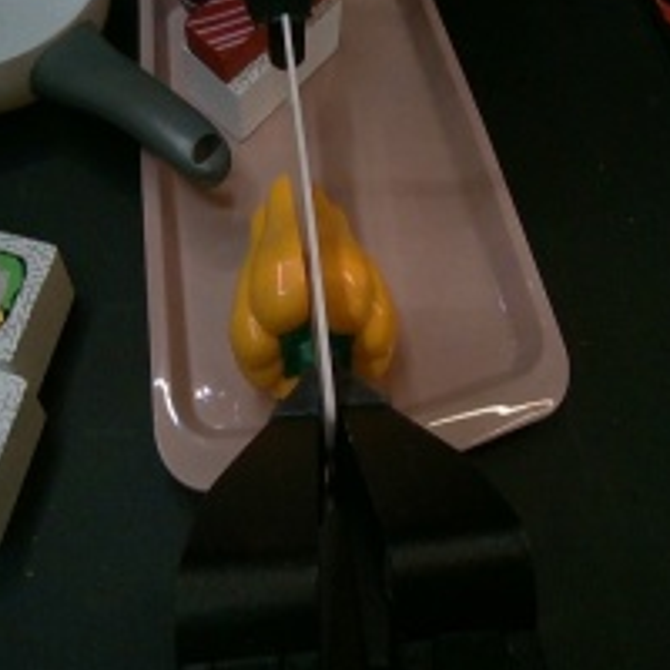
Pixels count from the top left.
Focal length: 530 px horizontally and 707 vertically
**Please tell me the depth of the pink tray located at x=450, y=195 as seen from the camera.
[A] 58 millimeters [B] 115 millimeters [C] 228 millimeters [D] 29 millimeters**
C

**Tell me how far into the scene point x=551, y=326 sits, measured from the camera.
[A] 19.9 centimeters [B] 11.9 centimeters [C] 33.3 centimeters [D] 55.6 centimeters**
A

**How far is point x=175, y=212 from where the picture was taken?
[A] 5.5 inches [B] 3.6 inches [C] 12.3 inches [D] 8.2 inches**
D

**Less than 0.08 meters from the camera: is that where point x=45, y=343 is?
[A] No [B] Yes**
A

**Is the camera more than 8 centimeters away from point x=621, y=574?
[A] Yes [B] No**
A

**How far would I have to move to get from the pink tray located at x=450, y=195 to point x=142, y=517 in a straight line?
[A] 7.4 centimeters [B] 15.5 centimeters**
B

